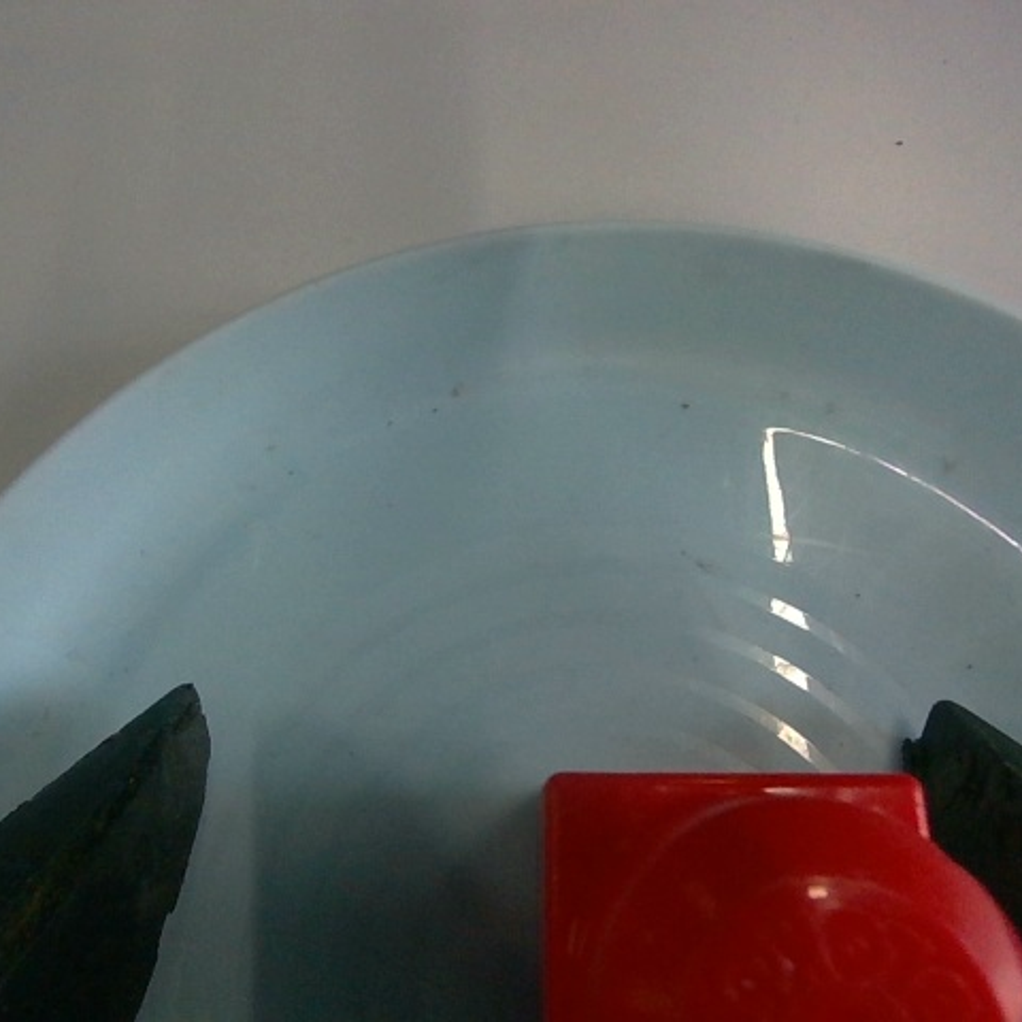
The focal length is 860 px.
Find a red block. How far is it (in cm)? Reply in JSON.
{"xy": [767, 908], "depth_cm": 6.3}
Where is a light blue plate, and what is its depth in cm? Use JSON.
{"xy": [426, 533], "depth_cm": 11.6}
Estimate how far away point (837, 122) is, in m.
0.14
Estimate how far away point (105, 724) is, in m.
0.11
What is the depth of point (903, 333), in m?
0.11
